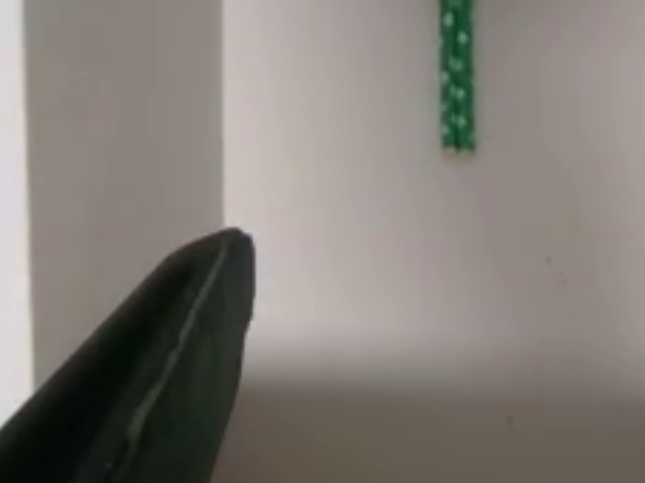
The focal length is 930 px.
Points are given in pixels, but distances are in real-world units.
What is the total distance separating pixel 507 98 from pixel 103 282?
0.176 m

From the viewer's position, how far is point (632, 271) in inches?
14.84

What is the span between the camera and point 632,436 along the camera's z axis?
37.5 centimetres

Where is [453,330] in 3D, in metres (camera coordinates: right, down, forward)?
(0.057, 0.039, 0.402)

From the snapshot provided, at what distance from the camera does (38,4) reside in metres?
0.308

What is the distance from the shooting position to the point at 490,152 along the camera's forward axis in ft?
1.299

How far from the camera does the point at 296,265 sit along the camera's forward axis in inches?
16.61

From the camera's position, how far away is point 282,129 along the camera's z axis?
421mm

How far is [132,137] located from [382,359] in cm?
13.8

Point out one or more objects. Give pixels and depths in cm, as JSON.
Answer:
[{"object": "drawer", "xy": [92, 61], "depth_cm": 33.5}]

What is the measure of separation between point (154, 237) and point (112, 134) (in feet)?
0.152

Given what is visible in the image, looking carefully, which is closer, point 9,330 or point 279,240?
point 9,330

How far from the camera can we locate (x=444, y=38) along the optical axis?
1.300ft

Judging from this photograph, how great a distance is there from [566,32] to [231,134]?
152mm

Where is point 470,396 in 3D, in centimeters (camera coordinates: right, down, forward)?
(6.4, 6.8, 39.8)

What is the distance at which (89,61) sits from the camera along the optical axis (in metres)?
0.333
